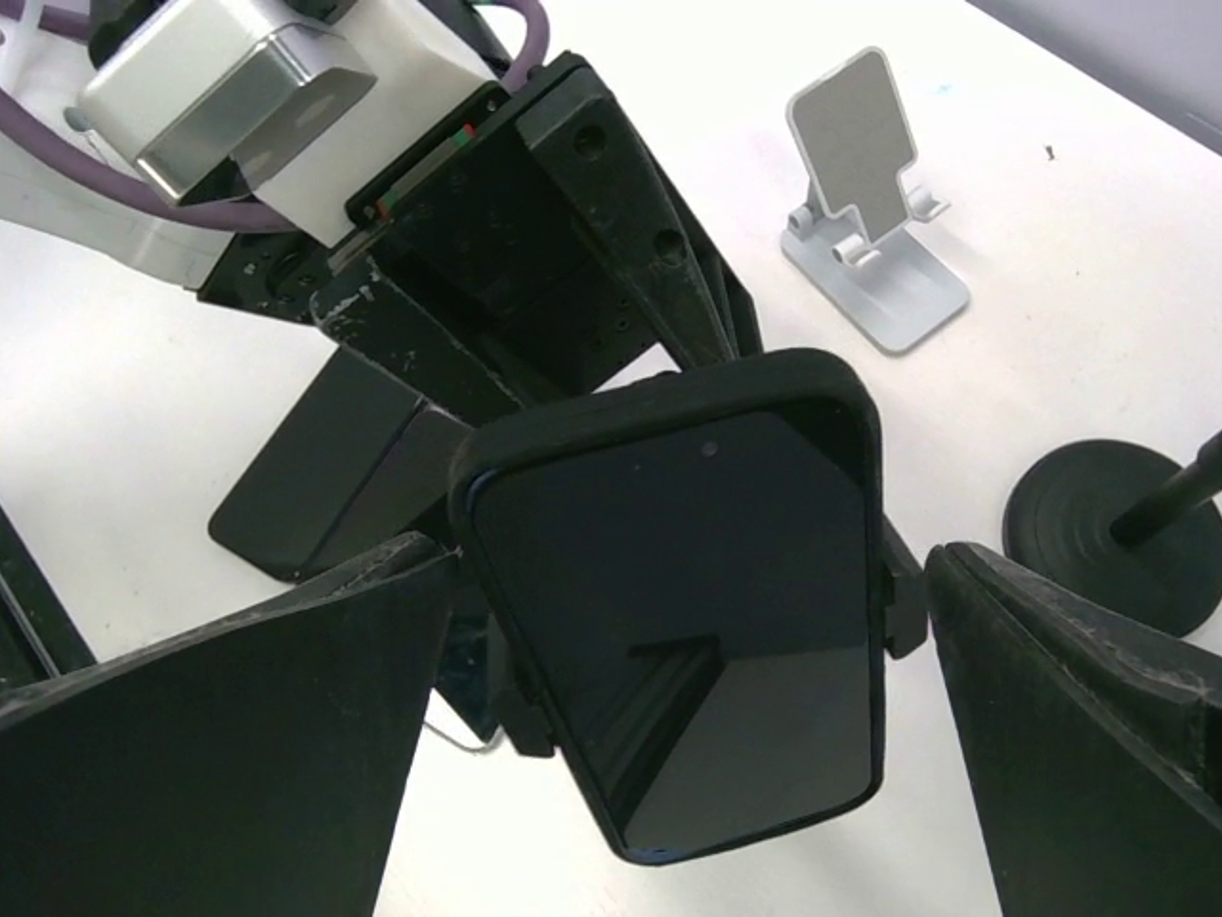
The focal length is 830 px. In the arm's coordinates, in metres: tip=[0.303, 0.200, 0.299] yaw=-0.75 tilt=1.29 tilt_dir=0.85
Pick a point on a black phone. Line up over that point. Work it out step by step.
Black phone: at (665, 505)
Where the gripper would land: (688, 555)
Offset right in the image ≈ -0.003 m
Offset up in the image ≈ 0.005 m
Image right, in the arm's axes = (cos(yaw), sin(yaw)) = (cos(-0.75), sin(-0.75)) = (0.732, -0.682)
Image up, in the arm's axes = (-sin(yaw), cos(yaw)) = (0.682, 0.732)
Move = offset right * image right + offset up * image up = -0.003 * (0.732, -0.682) + 0.005 * (0.682, 0.732) = (0.001, 0.006) m
Goal = tip + move = (0.303, 0.200) + (0.001, 0.006) = (0.304, 0.206) m
Distance to move = sqrt(0.001^2 + 0.006^2) = 0.006 m
Lined up before moving (within 0.02 m)? 0.006 < 0.02, so yes
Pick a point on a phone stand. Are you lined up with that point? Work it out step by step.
Phone stand: at (879, 281)
Where the gripper would land: (688, 555)
Offset right in the image ≈ 0.088 m
Offset up in the image ≈ 0.253 m
Image right, in the arm's axes = (cos(yaw), sin(yaw)) = (cos(-0.75), sin(-0.75)) = (0.732, -0.682)
Image up, in the arm's axes = (-sin(yaw), cos(yaw)) = (0.682, 0.732)
Move = offset right * image right + offset up * image up = 0.088 * (0.732, -0.682) + 0.253 * (0.682, 0.732) = (0.237, 0.125) m
Goal = tip + move = (0.303, 0.200) + (0.237, 0.125) = (0.540, 0.325) m
Distance to move = sqrt(0.237^2 + 0.125^2) = 0.268 m
Lined up (within 0.02 m)? 0.268 >= 0.02, so no
